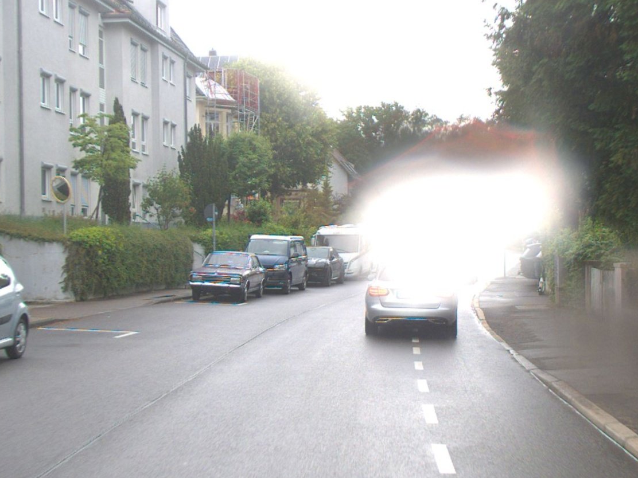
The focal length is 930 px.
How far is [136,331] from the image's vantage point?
17739 mm

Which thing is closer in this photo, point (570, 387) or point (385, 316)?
point (570, 387)

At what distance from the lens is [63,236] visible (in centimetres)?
2513

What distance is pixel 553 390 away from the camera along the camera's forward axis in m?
10.9

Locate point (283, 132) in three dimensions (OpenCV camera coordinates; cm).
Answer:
(-242, -694, 6338)

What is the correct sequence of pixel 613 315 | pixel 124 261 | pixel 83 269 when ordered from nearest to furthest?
pixel 613 315 → pixel 83 269 → pixel 124 261

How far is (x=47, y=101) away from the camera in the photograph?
30.2 metres

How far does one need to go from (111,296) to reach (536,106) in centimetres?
1842

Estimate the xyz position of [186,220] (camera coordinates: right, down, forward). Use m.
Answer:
(-5.88, -0.76, 41.25)

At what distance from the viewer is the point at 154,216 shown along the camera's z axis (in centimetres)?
4119

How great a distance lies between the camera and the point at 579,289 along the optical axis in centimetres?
2269

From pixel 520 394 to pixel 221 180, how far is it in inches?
1209

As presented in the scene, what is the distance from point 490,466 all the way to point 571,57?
198 inches

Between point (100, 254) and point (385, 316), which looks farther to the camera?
point (100, 254)

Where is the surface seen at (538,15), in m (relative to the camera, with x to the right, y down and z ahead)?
(2.28, -2.21, 9.56)

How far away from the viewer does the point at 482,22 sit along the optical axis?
432 inches

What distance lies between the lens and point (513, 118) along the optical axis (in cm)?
1262

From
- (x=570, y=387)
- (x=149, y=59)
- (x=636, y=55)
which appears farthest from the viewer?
(x=149, y=59)

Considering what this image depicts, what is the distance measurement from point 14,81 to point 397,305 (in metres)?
16.5

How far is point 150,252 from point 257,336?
12.8 meters

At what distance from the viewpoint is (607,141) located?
33.1ft

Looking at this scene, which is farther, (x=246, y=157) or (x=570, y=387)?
(x=246, y=157)

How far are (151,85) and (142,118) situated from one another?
2.06 metres
